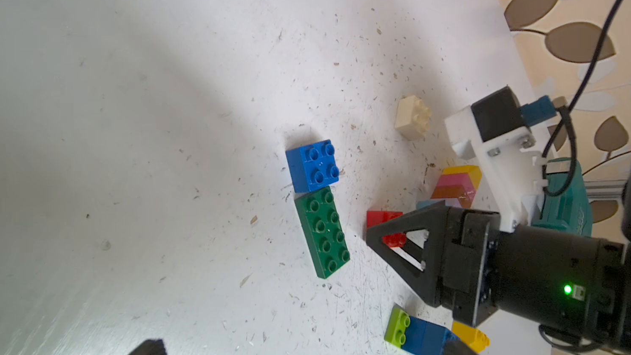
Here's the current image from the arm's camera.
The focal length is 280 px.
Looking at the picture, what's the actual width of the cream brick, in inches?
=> 1.6in.
